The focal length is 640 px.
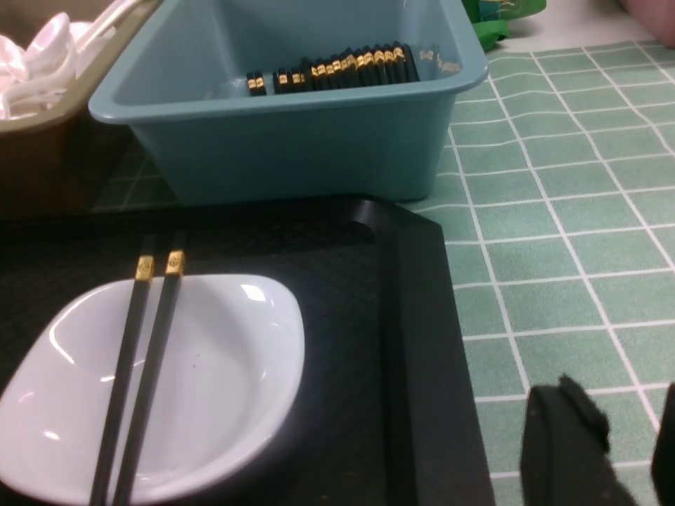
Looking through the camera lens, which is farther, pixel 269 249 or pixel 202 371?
pixel 269 249

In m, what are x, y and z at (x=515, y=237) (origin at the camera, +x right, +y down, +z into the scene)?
(0.107, -0.010, 0.379)

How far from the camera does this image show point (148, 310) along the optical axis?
0.32 metres

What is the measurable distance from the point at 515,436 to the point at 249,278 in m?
0.14

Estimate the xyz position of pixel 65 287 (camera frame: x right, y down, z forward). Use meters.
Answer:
(-0.159, 0.020, 0.385)

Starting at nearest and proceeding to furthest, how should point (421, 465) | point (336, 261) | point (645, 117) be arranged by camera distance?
point (421, 465)
point (336, 261)
point (645, 117)

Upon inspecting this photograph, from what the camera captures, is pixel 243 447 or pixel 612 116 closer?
pixel 243 447

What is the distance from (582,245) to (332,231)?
0.492 ft

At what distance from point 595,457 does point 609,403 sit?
0.21m

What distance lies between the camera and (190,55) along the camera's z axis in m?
0.52

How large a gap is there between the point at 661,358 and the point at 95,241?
336 mm

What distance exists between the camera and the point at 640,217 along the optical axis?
0.38 meters

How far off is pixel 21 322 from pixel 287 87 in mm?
299

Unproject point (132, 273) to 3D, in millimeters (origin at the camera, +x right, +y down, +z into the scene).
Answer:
(-121, 12, 387)

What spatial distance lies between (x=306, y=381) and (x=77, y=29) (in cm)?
38.9

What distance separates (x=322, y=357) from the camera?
1.036 feet

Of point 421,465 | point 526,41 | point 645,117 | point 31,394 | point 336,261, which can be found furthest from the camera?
point 526,41

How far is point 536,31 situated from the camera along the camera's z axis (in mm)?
630

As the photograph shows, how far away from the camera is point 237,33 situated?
59.6 cm

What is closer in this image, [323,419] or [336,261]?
[323,419]

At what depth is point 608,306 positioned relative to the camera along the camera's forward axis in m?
0.33

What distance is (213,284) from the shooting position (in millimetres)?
317

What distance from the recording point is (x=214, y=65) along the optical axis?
1.873 feet
